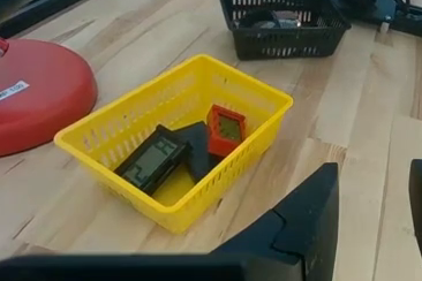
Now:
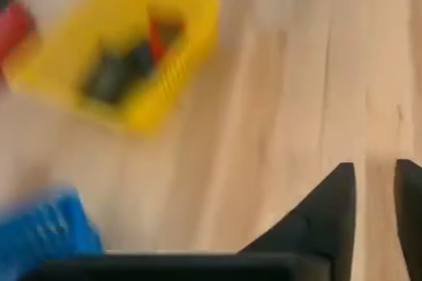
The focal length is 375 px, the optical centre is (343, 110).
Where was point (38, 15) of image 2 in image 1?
[103, 87]
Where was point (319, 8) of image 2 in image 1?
[380, 133]
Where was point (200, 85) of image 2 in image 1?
[245, 187]
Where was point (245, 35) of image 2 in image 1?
[301, 144]
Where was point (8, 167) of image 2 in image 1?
[5, 239]
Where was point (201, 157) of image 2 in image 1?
hidden
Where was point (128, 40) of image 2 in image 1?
[184, 126]
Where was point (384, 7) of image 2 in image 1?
out of view
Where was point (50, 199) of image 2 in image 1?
out of view
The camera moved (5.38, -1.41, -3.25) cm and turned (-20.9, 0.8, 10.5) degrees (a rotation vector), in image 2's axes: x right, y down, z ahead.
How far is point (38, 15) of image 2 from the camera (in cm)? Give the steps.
In image 1: (103, 87)
Lens distortion: too large to triangulate
Depth by eye: about 40.0 cm
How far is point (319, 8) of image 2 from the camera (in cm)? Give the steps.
In image 1: (380, 133)
Lens distortion: small
Corrected for the turn = (380, 133) rotated by (20.9, -0.8, -10.5) degrees = (367, -14)
Parallax in x = 367 - 319 = 48 px
Pixels from centre = 367 - 343 = 24 px
Depth = (focal length * move right - pixels from centre * move ahead) / parallax = (375 * 5.38 - 24 * (-3.25)) / 48 = (2017.5 - (-78)) / 48 = 2095.5 / 48 = 43.7 cm
